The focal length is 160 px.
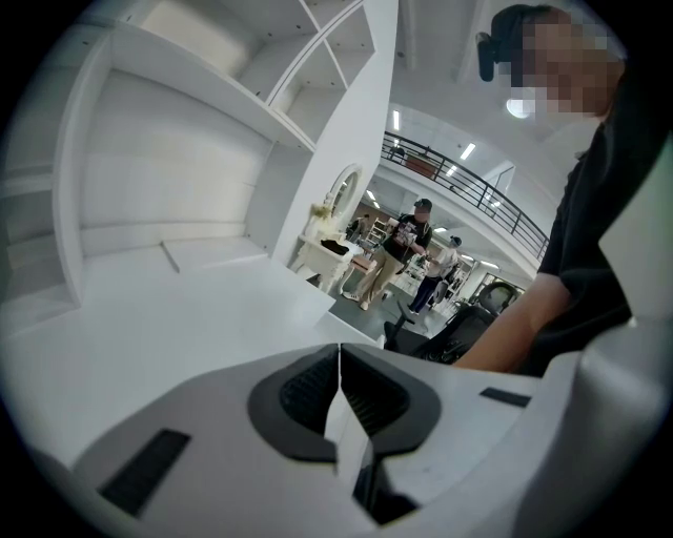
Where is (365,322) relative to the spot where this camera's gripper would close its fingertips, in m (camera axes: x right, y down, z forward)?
(0.387, 0.679, 2.016)

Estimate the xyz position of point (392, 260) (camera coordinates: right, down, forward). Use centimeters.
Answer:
(74.6, -12.8, 205.3)

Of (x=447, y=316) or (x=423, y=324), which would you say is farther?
(x=447, y=316)

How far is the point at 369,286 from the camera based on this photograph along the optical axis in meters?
2.29

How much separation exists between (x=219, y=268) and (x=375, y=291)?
6.837ft

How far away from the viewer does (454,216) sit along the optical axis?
3.31 metres

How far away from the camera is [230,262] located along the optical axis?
52.3cm

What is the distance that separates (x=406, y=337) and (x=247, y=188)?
4.681ft

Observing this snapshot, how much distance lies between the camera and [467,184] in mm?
3133

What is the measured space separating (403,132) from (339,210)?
4139mm

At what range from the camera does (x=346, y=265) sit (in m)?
1.49

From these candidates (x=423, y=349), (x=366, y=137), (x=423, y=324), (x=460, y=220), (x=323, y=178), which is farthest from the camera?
(x=460, y=220)

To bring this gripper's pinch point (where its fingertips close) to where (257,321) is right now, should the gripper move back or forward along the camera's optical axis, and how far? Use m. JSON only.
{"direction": "forward", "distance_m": 0.273}

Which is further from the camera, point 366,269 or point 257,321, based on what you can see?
point 366,269

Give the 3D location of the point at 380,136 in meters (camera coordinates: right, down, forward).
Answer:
(0.524, -1.628, 1.557)

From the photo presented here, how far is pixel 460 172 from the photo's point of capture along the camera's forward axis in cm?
314.2

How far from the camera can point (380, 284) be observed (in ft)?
7.31

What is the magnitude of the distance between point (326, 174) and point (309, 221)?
0.41m

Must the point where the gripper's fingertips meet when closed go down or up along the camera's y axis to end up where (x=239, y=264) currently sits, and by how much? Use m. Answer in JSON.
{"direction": "up", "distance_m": 0.074}

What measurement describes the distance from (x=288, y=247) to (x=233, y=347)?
3.520 ft

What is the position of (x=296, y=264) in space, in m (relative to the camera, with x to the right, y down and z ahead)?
(-0.368, -0.048, 1.397)

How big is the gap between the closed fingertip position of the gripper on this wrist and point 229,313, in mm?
377

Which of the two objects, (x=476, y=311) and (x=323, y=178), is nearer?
(x=476, y=311)

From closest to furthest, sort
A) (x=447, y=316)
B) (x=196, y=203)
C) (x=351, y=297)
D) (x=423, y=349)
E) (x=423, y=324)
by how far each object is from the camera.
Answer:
(x=196, y=203), (x=423, y=349), (x=351, y=297), (x=423, y=324), (x=447, y=316)

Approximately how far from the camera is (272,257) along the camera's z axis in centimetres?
72.2

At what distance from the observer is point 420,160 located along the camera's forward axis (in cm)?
331.6

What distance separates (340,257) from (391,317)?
72.65 inches
